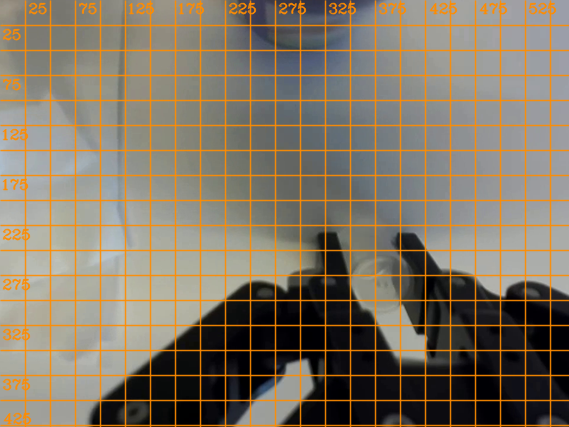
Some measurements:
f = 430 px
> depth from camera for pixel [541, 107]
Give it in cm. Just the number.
16.1
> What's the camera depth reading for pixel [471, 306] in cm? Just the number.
11.3
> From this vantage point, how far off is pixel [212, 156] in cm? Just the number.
16.1
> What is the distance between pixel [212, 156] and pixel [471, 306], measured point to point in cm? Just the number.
10.0
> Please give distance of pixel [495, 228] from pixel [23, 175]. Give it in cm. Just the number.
18.0
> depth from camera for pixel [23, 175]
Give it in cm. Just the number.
15.7
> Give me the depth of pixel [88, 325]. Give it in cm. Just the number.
17.8
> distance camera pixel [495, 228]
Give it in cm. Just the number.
17.3
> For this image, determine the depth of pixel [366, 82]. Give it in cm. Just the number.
15.6
